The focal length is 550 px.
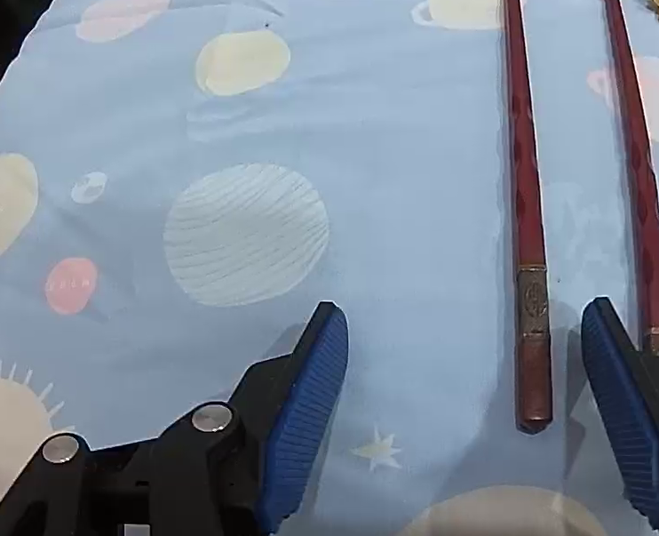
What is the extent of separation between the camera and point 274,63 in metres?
0.182

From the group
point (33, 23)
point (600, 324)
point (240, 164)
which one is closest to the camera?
point (600, 324)

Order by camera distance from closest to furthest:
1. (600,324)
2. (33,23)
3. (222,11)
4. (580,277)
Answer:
(600,324), (580,277), (222,11), (33,23)

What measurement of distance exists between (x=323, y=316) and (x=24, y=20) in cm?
63.6

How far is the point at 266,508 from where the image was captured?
75 mm

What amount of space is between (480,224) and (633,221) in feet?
0.142

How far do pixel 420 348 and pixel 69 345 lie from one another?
0.097m

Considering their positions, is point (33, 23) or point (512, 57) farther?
point (33, 23)

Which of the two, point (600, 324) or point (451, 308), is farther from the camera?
point (451, 308)

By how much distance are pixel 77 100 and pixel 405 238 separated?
0.464ft

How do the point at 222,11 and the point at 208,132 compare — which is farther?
the point at 222,11

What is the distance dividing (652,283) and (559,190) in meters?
0.038

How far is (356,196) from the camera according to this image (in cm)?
15.1

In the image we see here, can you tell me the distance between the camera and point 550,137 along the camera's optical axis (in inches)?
5.88

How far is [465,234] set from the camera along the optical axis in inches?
5.51

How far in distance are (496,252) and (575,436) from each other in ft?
0.170

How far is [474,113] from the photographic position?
0.158m

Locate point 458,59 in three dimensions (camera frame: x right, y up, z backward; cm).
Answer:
(4.2, 7.0, -17.0)

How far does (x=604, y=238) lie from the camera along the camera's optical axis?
0.132 meters

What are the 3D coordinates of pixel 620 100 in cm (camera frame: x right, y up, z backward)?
(9.3, 5.3, -15.2)

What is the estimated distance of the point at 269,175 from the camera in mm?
159

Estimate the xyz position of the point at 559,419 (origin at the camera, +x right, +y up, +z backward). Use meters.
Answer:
(0.050, -0.036, -0.114)

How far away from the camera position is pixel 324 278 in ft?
0.463
